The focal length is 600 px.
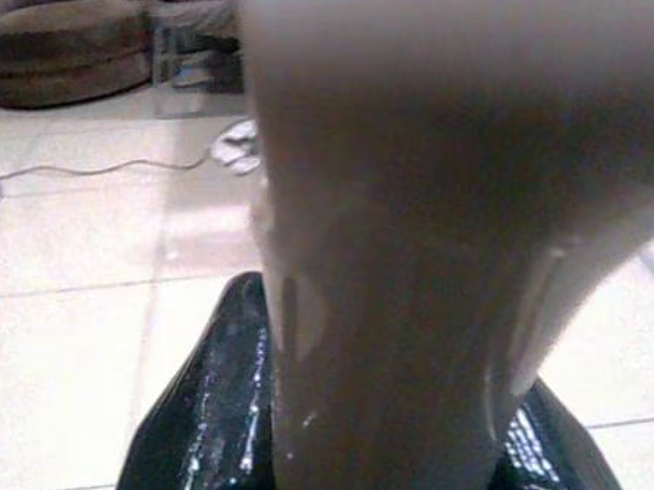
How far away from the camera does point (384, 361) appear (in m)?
0.063

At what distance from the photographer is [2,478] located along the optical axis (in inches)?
32.43

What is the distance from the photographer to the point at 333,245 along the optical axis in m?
0.061

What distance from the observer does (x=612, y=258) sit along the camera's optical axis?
6.7 centimetres

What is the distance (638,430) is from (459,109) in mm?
988

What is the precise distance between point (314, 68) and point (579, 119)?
2.5 centimetres

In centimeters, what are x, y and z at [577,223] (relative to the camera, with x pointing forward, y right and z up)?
(6.0, 2.5, 0.2)

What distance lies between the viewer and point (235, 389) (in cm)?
6.1

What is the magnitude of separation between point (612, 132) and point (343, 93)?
1.00 inches

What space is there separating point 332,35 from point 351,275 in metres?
0.023

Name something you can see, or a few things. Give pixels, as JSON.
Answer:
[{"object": "brown armchair", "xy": [49, 12]}]

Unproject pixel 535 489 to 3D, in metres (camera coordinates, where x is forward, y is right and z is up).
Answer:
(0.061, 0.021, -0.025)

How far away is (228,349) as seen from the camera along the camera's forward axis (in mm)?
65

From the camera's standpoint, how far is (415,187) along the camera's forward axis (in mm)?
56

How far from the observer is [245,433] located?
58 millimetres
